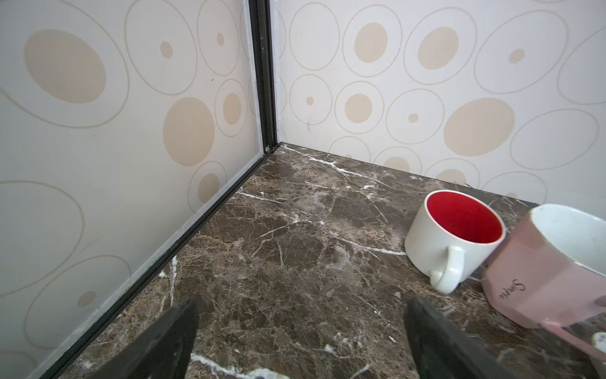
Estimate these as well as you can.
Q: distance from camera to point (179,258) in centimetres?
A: 29.2 centimetres.
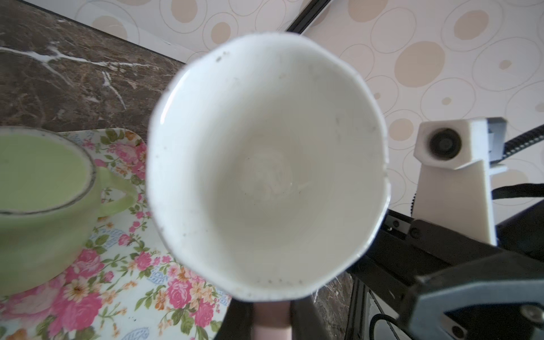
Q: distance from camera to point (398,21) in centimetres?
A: 50.7 centimetres.
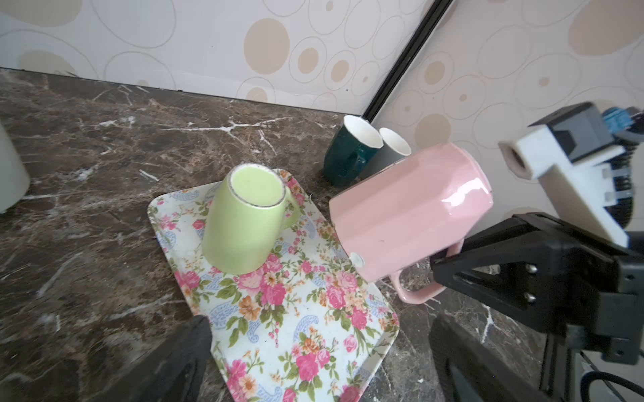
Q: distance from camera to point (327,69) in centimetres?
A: 60.3 centimetres.
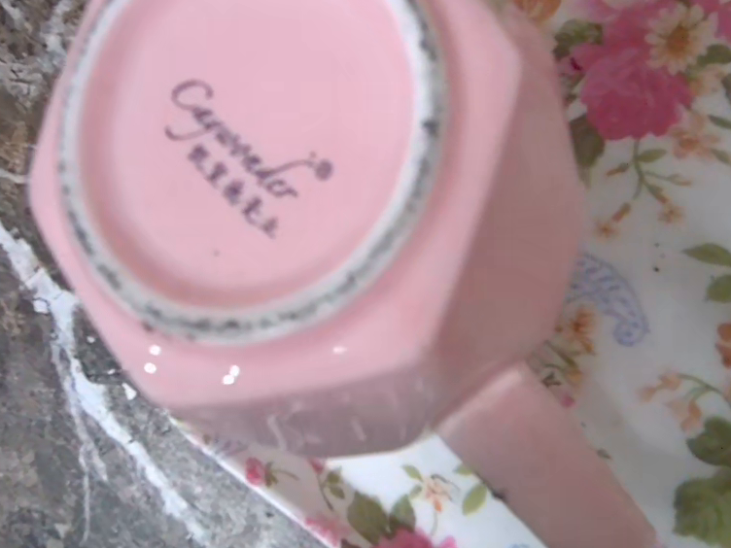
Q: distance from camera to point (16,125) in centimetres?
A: 22.1 centimetres.
